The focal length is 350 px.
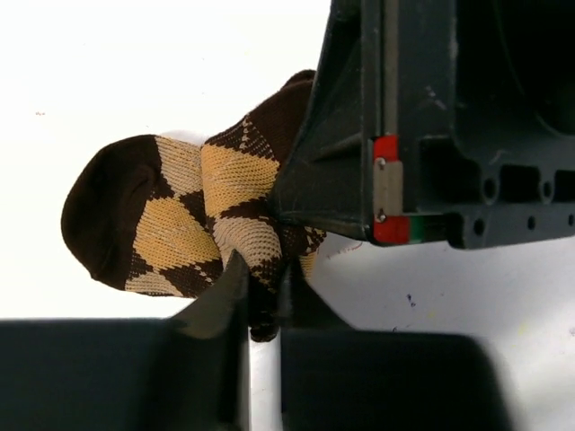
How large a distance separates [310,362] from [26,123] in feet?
0.775

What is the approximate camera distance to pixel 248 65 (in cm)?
19.2

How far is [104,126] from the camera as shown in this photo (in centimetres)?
19.6

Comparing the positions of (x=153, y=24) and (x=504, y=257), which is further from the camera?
(x=153, y=24)

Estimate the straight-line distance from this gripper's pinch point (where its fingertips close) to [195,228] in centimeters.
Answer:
4.6

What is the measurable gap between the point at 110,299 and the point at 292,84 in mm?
142

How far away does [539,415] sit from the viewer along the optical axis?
6.27 inches

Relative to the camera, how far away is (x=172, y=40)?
19.8 centimetres

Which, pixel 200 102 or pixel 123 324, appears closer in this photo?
pixel 123 324

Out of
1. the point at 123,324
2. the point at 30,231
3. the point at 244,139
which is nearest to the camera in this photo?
the point at 123,324

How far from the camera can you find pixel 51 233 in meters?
0.191

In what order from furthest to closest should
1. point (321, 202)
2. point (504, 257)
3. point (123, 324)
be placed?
point (504, 257), point (321, 202), point (123, 324)

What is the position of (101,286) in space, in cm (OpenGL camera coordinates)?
(-9.8, -3.7, -18.5)

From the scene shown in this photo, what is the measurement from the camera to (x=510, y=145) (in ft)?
0.208

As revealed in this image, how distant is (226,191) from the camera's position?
0.146 meters

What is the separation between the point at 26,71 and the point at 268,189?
17.3 centimetres

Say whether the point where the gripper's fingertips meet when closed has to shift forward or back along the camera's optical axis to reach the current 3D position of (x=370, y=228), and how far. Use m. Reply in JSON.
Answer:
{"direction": "back", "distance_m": 0.078}

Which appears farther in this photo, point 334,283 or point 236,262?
point 334,283

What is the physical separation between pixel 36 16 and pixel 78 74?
4.8 cm

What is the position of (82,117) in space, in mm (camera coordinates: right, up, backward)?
(-116, 57, -197)

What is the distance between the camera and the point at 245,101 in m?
0.190

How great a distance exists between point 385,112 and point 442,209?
0.82 inches

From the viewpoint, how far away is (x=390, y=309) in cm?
17.1

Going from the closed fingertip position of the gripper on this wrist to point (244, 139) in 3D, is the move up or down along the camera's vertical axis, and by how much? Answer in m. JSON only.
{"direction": "up", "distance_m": 0.050}

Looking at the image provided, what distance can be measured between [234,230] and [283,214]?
0.82 inches

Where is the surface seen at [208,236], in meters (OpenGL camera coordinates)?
(-0.037, -0.009, -0.170)

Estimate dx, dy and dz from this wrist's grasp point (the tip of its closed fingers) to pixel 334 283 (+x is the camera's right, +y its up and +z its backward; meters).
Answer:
(0.030, -0.015, -0.025)
